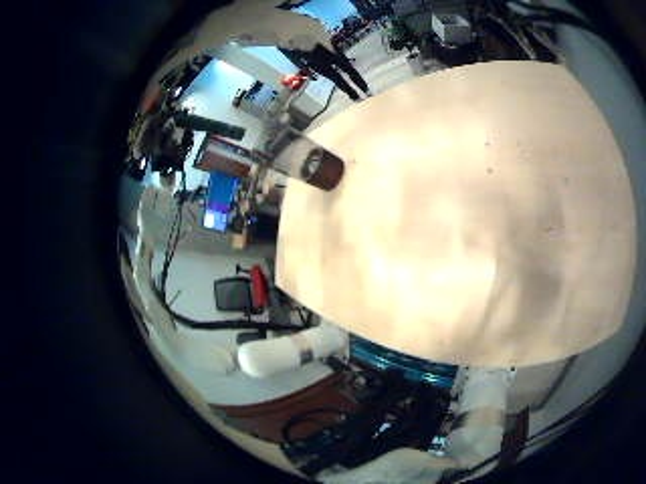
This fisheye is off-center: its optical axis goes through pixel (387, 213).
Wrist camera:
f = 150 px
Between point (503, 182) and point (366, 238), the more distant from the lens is point (366, 238).
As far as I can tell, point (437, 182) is 29 cm from the camera.
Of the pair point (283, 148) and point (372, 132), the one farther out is point (372, 132).
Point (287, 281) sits 51 cm from the camera.
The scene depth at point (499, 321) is 18 cm.
